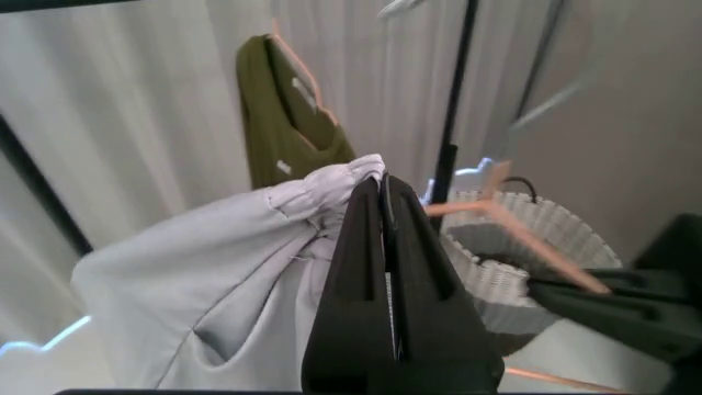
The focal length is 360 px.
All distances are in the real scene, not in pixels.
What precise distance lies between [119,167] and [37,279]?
46.7 cm

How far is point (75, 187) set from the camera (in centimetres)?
102.6

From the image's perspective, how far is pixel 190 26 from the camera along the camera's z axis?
3.042ft

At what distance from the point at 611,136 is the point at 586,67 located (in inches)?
11.55

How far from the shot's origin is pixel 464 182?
6.474ft

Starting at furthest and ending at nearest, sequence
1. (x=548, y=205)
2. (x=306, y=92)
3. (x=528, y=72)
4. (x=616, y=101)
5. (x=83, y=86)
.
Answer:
(x=528, y=72)
(x=616, y=101)
(x=548, y=205)
(x=83, y=86)
(x=306, y=92)

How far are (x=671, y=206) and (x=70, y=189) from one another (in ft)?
6.627

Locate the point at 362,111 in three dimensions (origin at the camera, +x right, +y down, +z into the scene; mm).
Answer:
(55, -342, 1368)

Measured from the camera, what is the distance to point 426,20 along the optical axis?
126.6cm

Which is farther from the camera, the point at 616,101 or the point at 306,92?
the point at 616,101

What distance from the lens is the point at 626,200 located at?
1414mm

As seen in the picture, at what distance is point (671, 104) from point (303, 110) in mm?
1377

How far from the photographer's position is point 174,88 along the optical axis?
993 mm

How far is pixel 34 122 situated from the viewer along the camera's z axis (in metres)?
0.889

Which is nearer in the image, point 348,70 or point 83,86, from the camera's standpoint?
point 83,86

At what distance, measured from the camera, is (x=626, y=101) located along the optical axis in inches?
51.66

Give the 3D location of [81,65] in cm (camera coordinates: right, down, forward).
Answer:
(-65.3, -33.1, 85.8)

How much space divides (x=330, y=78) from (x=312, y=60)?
0.100 metres

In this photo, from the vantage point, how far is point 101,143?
98.4cm

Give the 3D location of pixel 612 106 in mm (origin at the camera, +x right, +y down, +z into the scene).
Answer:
(1024, -362, 1357)

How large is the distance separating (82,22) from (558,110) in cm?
170.8

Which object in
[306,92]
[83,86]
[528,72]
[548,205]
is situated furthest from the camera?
[528,72]

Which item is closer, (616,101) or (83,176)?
(83,176)
